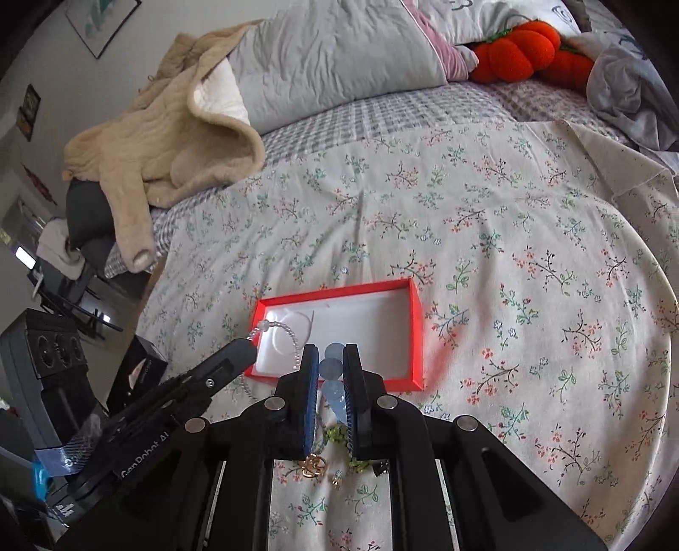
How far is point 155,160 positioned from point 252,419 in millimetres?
1118

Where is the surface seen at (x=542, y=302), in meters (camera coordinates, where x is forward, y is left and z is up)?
(0.209, -0.221, -0.017)

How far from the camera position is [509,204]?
28.0cm

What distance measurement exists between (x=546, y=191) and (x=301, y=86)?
659 mm

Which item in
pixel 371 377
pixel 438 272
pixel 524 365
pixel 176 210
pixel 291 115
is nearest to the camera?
pixel 371 377

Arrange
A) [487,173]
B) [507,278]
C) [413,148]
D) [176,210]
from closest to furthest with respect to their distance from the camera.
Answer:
[507,278] → [487,173] → [413,148] → [176,210]

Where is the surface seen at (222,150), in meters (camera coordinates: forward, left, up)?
(0.674, 0.338, 0.421)

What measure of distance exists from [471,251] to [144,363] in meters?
0.549

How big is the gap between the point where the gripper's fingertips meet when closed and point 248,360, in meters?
0.055

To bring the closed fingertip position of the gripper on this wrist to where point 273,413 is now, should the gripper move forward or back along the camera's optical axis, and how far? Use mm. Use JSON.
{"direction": "back", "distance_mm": 60}

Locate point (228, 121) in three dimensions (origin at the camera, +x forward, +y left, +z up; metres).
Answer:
(0.504, 0.251, 0.403)

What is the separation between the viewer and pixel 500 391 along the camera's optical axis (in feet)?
0.627

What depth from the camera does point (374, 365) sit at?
22.2cm

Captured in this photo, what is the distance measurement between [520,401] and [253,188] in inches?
22.95

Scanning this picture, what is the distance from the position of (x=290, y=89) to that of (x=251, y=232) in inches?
18.23

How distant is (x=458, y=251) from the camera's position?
11.18 inches

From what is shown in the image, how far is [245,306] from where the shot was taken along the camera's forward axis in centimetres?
38.5

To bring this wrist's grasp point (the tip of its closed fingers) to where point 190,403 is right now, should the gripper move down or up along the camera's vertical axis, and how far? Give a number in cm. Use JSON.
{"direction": "down", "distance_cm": 2.2}

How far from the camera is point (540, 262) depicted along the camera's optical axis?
228 mm

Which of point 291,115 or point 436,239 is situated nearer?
point 436,239

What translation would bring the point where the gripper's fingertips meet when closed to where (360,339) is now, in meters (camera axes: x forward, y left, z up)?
(0.113, -0.026, -0.014)

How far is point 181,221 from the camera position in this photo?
65.3 centimetres

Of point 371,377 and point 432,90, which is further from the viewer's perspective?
point 432,90

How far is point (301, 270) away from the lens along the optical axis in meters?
0.372

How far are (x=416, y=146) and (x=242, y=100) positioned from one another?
1.840 ft

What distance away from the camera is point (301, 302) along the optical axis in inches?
11.51

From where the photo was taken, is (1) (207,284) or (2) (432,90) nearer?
(1) (207,284)
